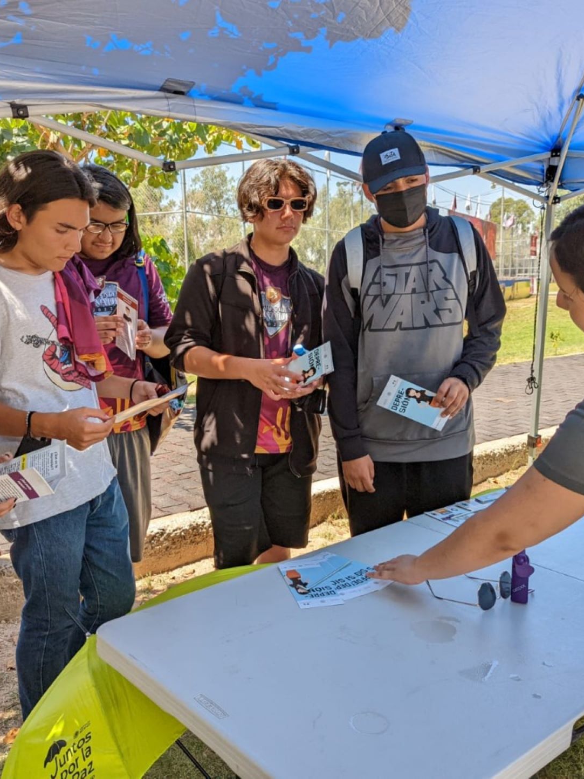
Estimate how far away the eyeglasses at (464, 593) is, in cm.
162.3
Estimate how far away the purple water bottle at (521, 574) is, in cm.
167.9
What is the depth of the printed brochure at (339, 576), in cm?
179.1
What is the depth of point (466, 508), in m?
2.28
